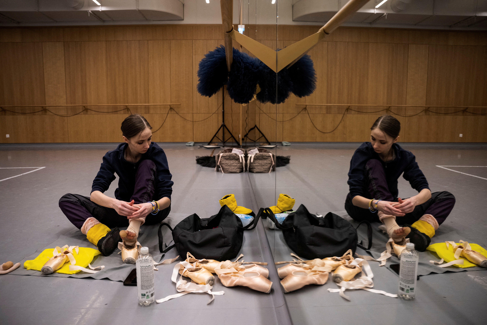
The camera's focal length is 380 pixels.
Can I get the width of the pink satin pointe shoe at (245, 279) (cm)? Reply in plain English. The span of the pink satin pointe shoe at (245, 279) from edge to edge is 5.7 cm.
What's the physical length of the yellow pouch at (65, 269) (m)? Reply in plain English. The true length of the yellow pouch at (65, 269), not its pixel size, is 0.337 m.
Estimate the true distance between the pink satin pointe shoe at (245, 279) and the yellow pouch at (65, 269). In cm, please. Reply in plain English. From the pink satin pointe shoe at (245, 279) to the yellow pouch at (65, 269) it is 76.3 cm.
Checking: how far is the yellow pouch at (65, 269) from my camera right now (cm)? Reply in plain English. The yellow pouch at (65, 269) sits 157.4 cm from the camera.
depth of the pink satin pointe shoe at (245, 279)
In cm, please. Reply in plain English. The pink satin pointe shoe at (245, 279) has a depth from the camera of 144.2 cm.
